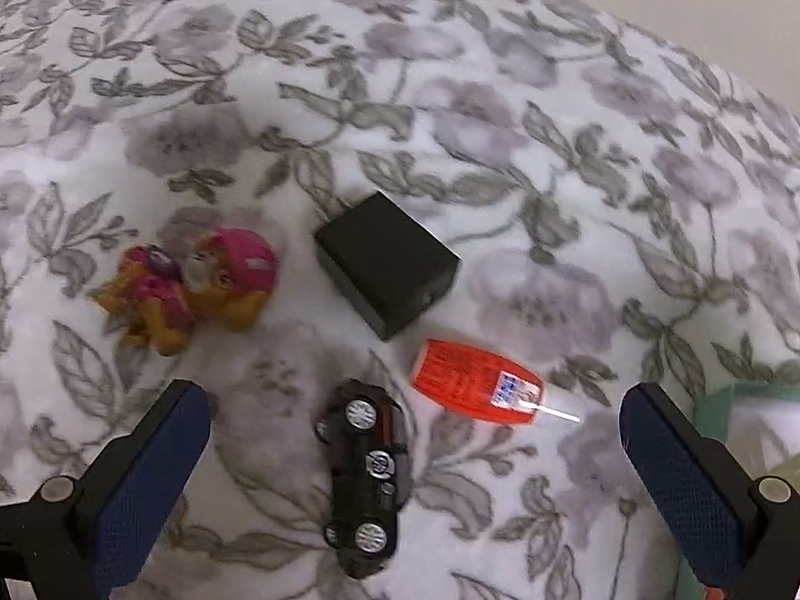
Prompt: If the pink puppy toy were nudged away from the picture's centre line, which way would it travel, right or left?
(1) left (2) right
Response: 1

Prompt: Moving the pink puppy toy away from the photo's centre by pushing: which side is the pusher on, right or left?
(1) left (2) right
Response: 2

